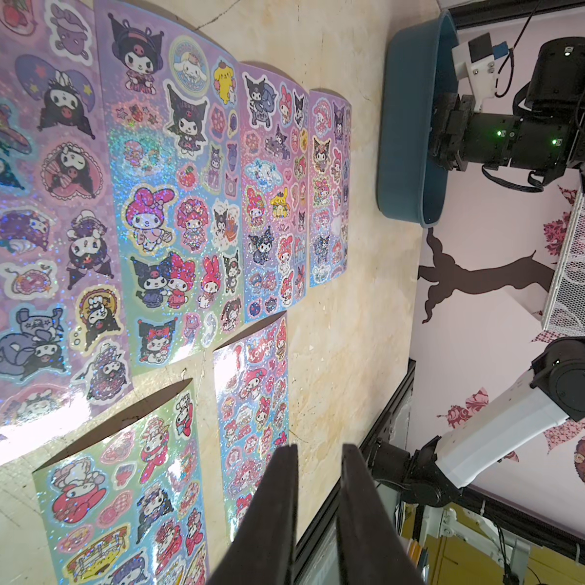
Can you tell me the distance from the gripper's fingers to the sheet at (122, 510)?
15.2 cm.
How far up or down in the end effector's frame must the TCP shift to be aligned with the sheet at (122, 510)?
10.0 cm down.
